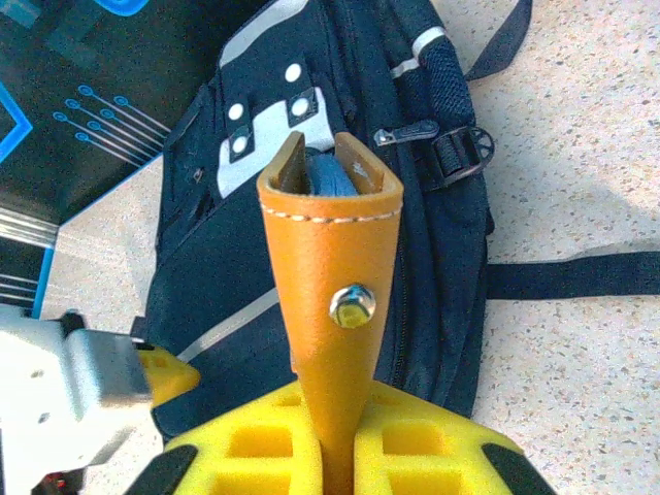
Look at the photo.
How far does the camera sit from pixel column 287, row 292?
approx. 6.2 cm

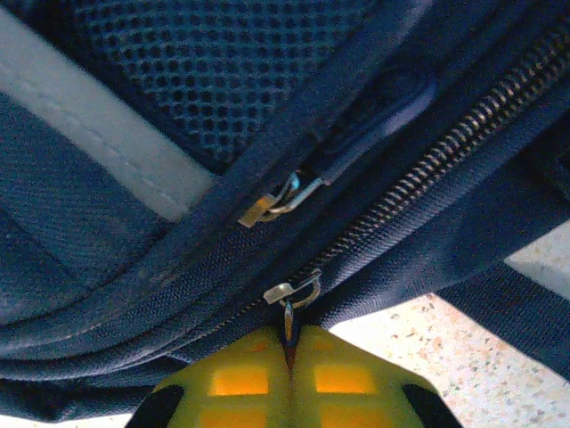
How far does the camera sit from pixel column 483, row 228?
approx. 10.4 cm

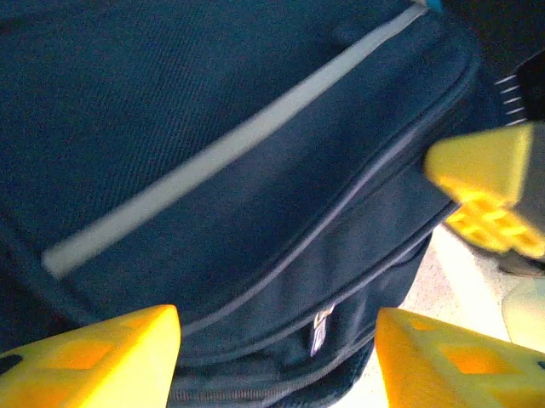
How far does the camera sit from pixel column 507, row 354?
approx. 6.5 cm

